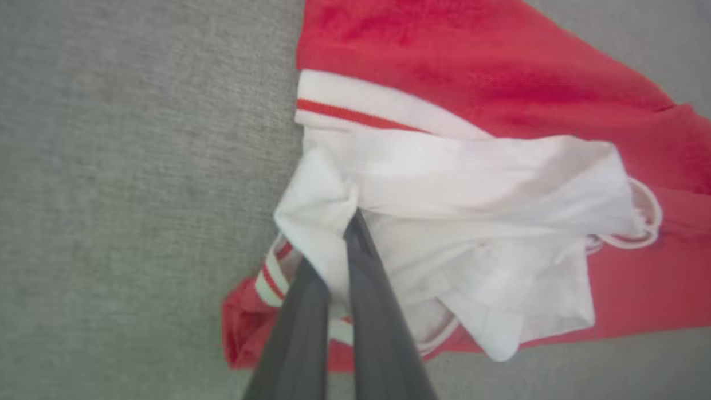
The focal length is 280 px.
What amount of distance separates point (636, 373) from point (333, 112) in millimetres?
263

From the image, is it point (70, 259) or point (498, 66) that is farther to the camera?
point (498, 66)

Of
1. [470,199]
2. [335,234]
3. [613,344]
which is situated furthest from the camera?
[613,344]

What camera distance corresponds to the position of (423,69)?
119 mm

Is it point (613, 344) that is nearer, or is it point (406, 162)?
point (406, 162)

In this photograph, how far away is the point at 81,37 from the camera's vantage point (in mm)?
91

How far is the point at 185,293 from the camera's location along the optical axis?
0.099m

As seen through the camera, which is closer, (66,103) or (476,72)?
(66,103)

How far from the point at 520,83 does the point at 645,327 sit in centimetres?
19.1

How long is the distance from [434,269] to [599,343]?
0.146 metres

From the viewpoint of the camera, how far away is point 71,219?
0.290 feet

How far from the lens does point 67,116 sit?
0.089m

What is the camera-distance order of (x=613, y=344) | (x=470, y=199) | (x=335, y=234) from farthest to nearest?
(x=613, y=344)
(x=470, y=199)
(x=335, y=234)

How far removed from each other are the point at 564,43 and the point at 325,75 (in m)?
0.123

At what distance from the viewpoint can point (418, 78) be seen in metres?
0.120

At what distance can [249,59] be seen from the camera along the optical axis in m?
0.108

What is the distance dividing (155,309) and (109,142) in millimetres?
60

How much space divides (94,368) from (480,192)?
0.501 ft

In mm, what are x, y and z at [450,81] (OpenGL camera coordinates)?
(42, 53, -123)

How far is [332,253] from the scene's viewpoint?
7.9 centimetres

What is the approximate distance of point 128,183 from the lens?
9.3 cm

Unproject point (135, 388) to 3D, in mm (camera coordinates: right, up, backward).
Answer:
(-76, -66, -94)

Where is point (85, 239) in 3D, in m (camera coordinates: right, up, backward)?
(-0.090, -0.013, -0.089)
